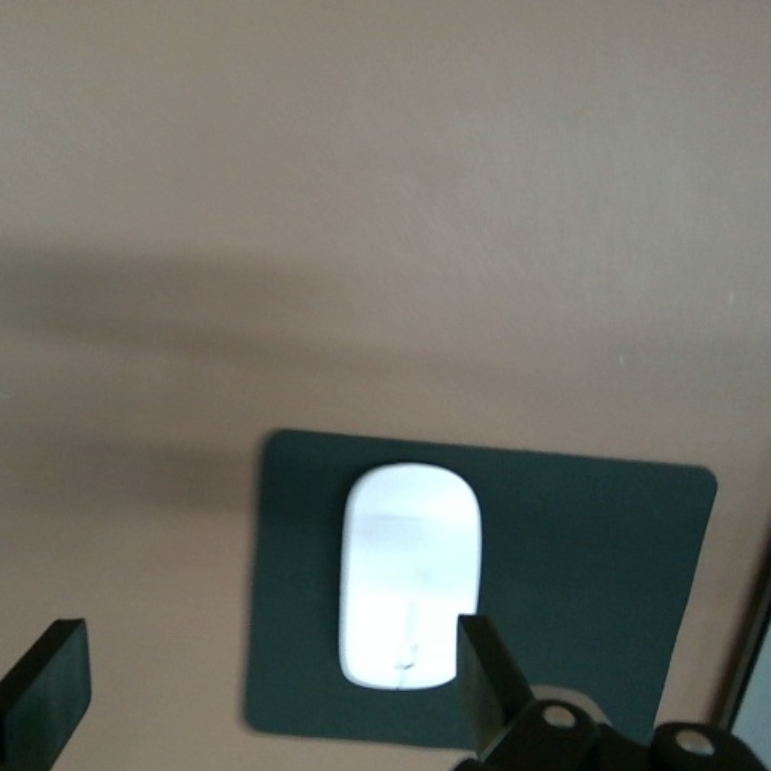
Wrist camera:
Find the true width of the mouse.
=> 2.5 inches
